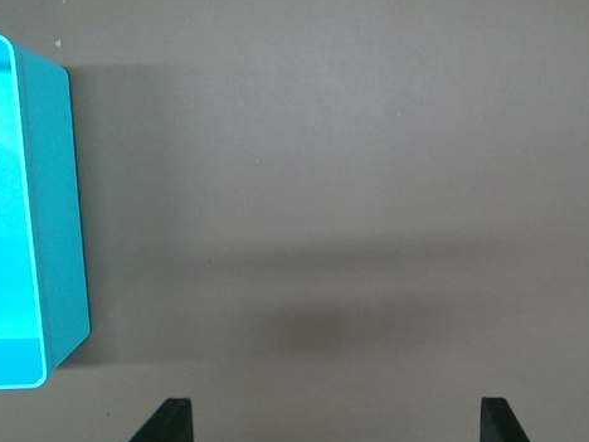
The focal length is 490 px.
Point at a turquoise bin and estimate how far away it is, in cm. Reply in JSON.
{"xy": [8, 223], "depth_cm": 53.5}
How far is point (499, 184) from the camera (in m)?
0.559
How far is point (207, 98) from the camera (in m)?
0.525
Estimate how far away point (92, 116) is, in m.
0.522
